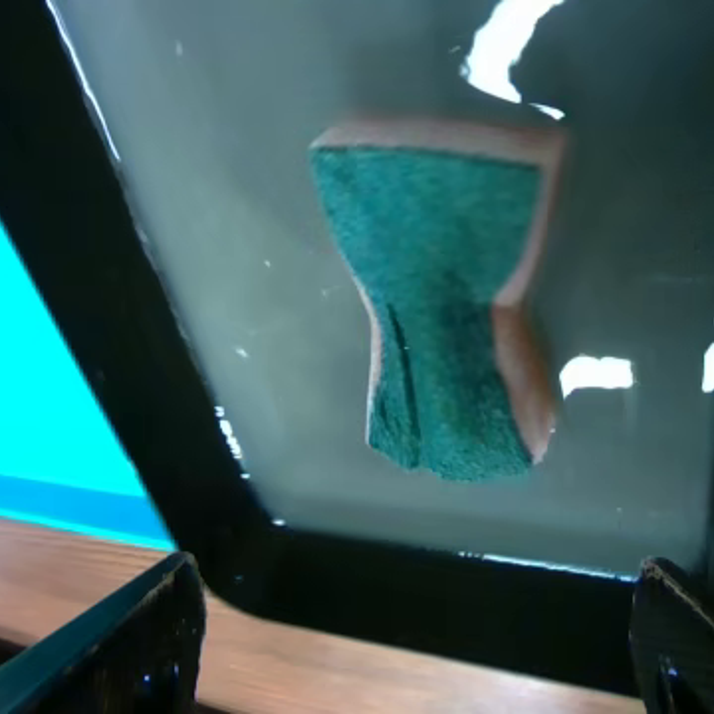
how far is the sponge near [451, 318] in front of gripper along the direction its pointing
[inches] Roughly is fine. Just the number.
3

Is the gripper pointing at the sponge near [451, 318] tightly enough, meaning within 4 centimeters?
Yes.

